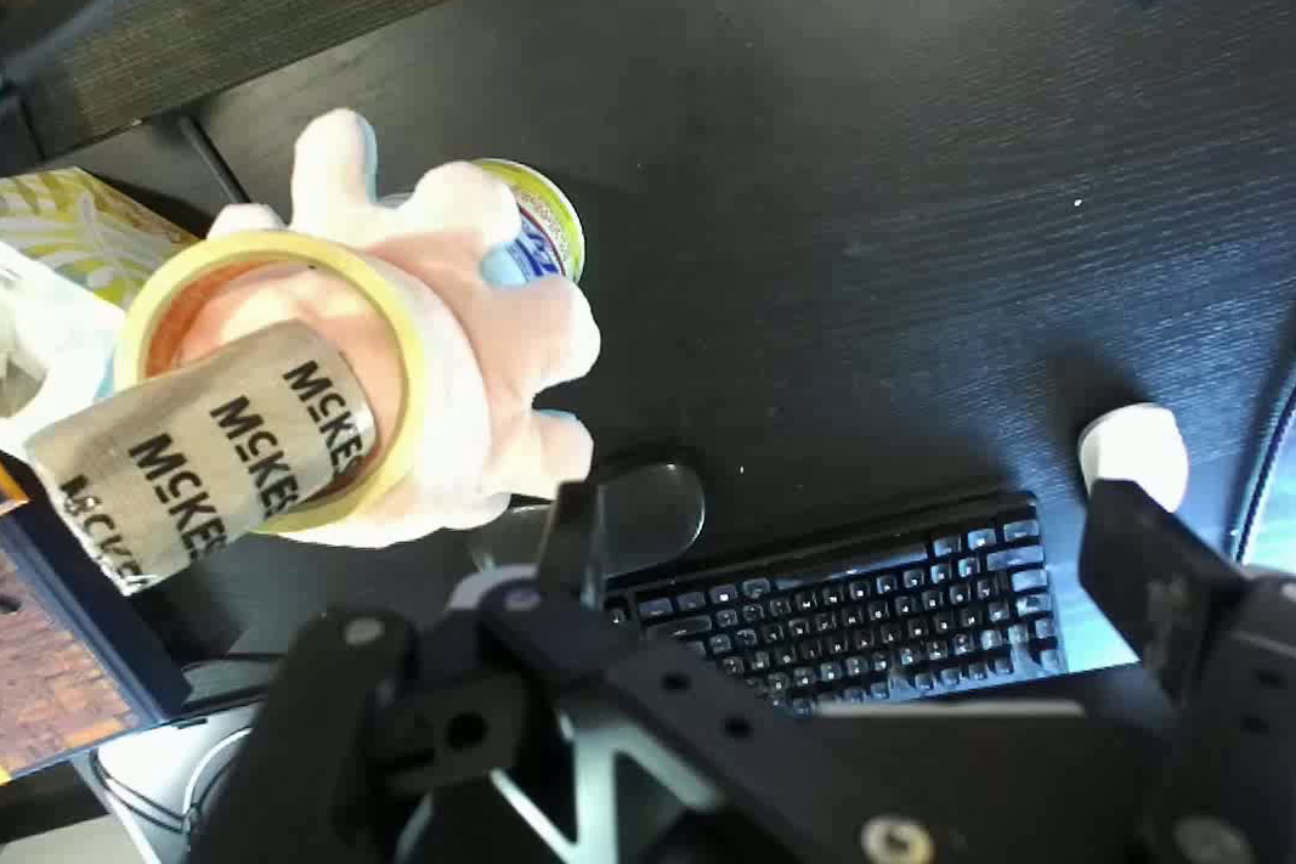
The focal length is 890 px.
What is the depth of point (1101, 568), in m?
0.15
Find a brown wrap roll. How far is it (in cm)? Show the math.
Pixel: (225, 440)
Endpoints: (167, 372), (251, 528)
Size in pixels = sqrt((251 - 167)^2 + (528 - 372)^2) = 177 px
Actual size ≈ 4.8 cm
Distance from the camera = focal length * actual size / size in pixels = 890 * 4.8 / 177 = 24.1 cm
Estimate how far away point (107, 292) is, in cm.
45.9
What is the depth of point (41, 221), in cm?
47.6
